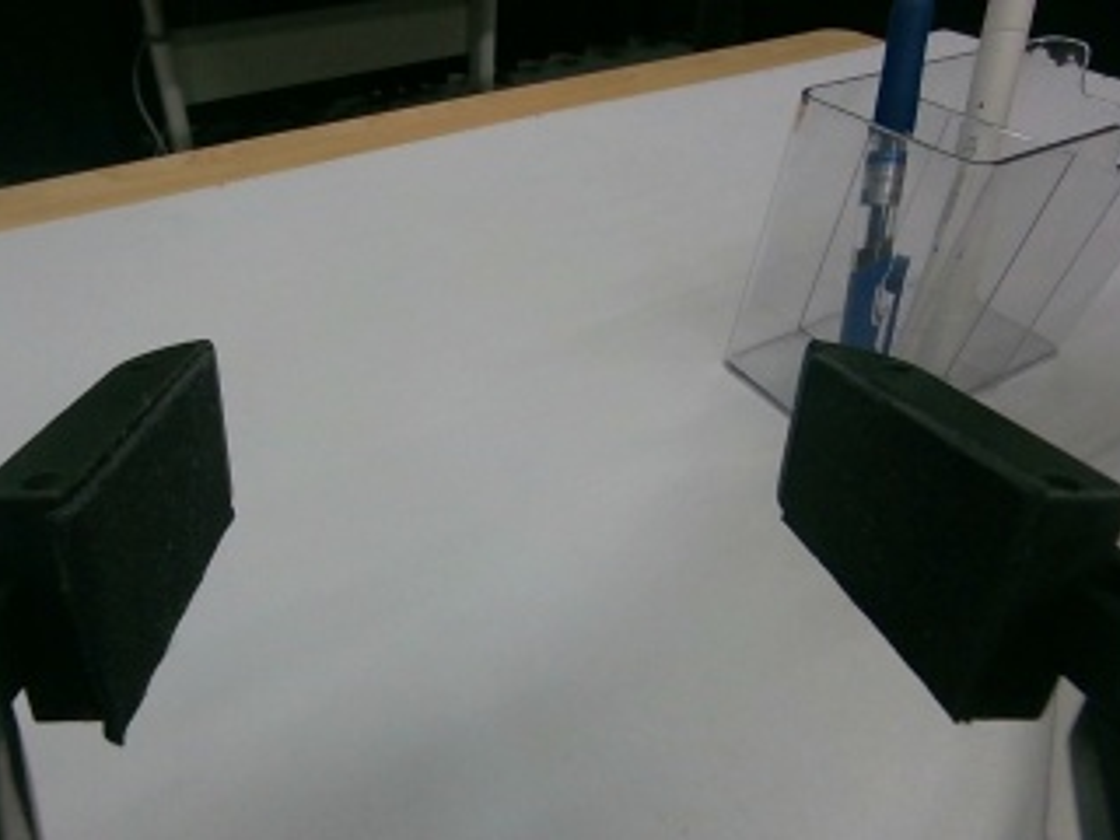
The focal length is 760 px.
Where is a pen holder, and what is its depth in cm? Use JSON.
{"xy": [1027, 201], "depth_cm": 20.8}
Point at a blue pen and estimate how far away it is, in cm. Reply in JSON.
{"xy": [876, 281], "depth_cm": 22.4}
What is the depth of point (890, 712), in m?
0.191
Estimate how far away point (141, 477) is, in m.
0.079
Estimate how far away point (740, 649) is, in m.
0.204
